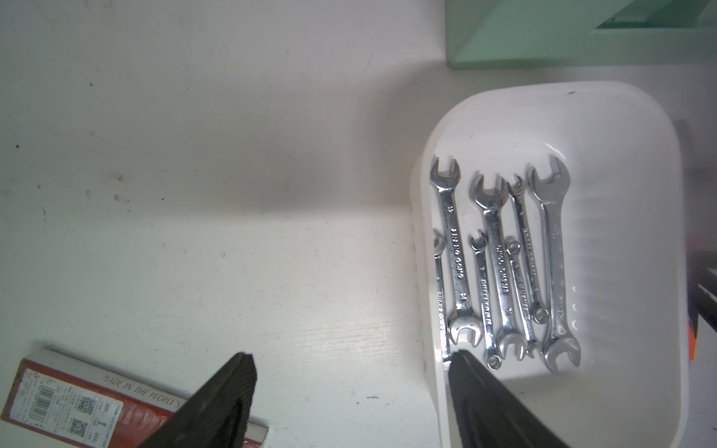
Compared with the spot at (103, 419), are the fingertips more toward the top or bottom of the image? The fingertips are closer to the top edge than the spot at (103, 419).
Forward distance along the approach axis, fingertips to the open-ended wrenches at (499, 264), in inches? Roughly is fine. Around 5 inches to go.
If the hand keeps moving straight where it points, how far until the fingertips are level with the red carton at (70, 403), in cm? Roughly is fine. 5 centimetres.
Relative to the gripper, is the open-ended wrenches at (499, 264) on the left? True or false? false
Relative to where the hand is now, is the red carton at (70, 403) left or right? Left.
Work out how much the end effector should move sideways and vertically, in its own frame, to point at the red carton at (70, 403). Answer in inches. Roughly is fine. Shift 9 inches to the left and 4 inches down.
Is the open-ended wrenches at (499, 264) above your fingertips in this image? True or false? True.
